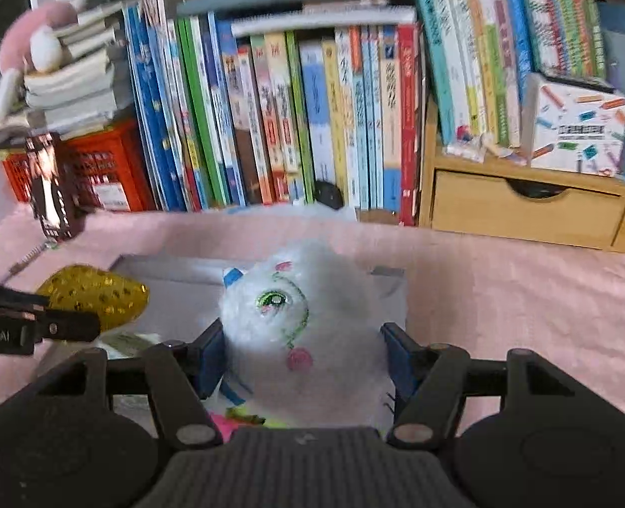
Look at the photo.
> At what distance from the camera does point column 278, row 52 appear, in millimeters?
366
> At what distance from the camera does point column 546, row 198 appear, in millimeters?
342
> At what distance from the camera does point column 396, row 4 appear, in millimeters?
310
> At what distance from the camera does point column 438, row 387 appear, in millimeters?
74
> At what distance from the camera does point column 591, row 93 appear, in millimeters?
272
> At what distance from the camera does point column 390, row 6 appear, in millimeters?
306
